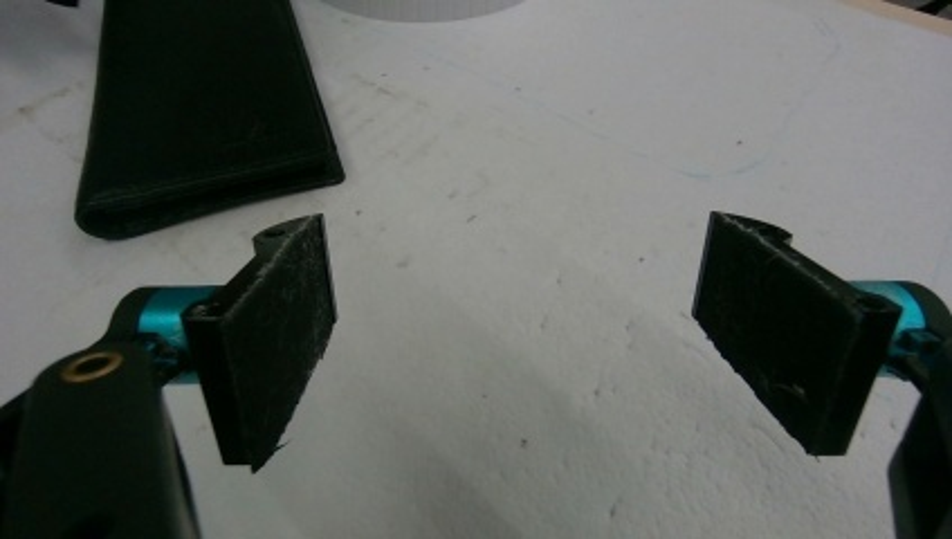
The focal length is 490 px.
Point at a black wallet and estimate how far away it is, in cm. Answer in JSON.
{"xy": [212, 140], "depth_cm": 19.1}
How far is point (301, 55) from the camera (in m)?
0.23
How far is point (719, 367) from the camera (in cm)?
15.3
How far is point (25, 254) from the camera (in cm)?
17.9
